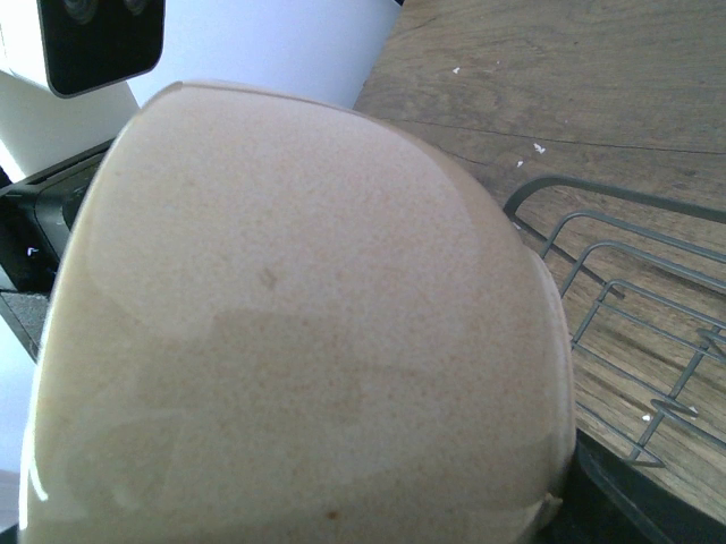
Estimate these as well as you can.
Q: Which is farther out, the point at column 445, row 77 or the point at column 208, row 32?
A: That would be the point at column 208, row 32.
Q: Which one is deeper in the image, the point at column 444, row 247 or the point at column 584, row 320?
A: The point at column 584, row 320 is the more distant one.
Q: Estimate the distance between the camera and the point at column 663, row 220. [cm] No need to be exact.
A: I'd say 28 cm.
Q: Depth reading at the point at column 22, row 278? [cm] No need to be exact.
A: 11 cm from the camera.
